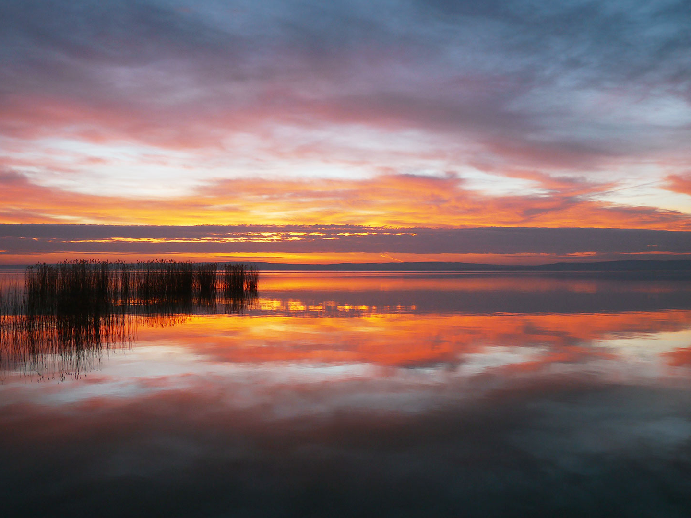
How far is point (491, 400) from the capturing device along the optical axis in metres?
5.26

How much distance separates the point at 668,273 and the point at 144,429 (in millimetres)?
70418

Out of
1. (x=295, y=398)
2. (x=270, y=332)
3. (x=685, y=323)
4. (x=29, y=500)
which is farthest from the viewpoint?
(x=685, y=323)

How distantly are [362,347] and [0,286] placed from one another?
21.6 meters

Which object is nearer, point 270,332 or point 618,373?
point 618,373

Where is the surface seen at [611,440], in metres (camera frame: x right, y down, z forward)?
(2.05, 1.41, 4.20)

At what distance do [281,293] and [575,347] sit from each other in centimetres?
1491

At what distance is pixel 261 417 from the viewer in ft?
14.8

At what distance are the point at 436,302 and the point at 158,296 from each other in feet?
32.4

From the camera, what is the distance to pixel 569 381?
20.4 ft

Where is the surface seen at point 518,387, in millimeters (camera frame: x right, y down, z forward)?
(1872, 1410, 5832)

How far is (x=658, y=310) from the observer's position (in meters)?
15.1

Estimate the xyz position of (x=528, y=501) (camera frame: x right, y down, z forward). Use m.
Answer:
(1.06, 1.43, 3.13)

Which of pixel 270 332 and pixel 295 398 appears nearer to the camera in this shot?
pixel 295 398

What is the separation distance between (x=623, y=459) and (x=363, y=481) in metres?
1.91

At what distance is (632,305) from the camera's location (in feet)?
54.5

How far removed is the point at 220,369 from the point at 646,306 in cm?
1451

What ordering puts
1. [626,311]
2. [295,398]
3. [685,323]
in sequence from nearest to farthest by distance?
[295,398] → [685,323] → [626,311]

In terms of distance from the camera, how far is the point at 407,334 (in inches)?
386

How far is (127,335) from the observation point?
9300 mm

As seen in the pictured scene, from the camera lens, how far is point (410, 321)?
39.2 ft

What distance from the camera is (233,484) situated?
3.19 meters
